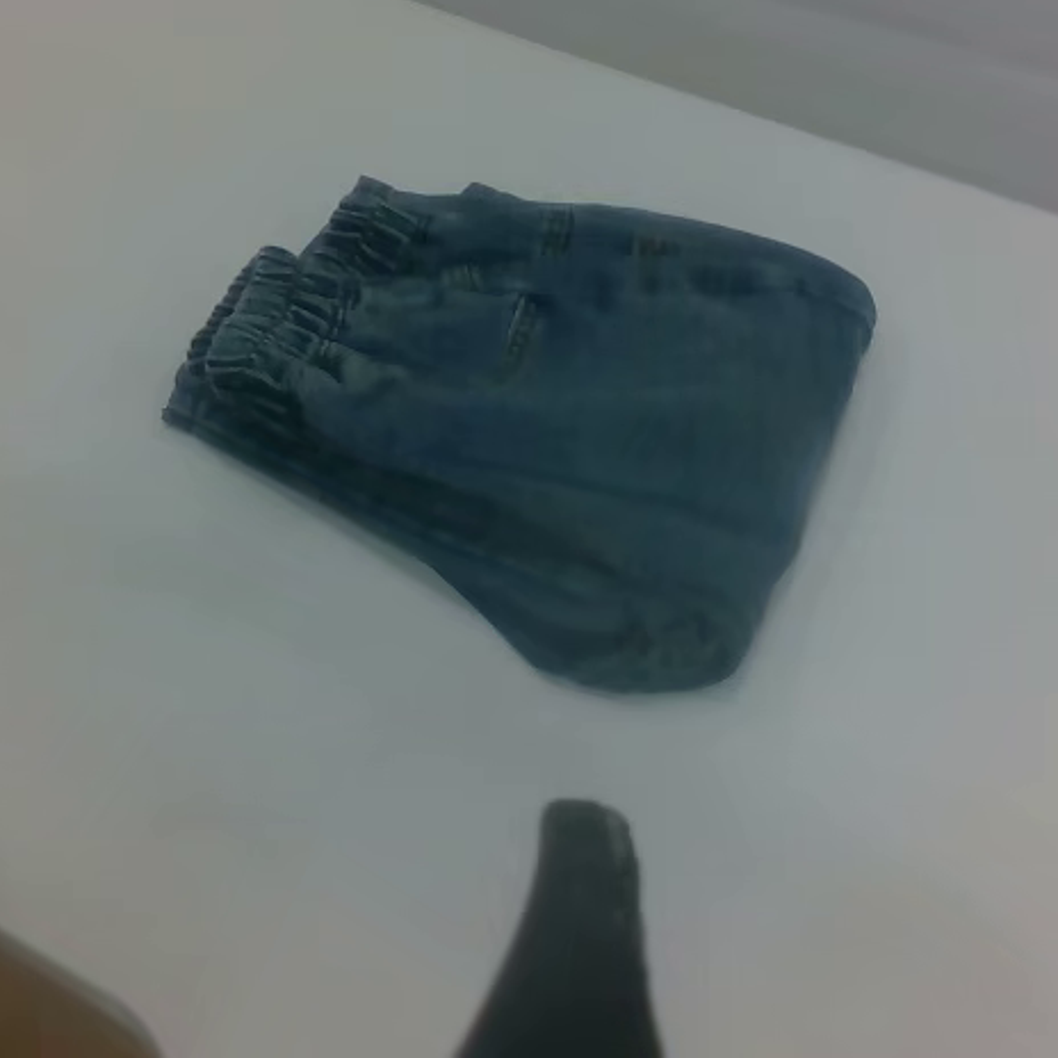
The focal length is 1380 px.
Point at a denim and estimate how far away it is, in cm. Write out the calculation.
Pixel: (580, 407)
Edges: (222, 301), (807, 508)
Span in the image = √((807 - 222)² + (508 - 301)²) = 621 px
True span ≈ 25.5 cm
Distance = focal length · true span / span in the image = 1380 · 25.5 / 621 = 56.7 cm
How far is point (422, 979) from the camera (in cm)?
41.6
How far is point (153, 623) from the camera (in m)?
0.493
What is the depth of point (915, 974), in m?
0.419
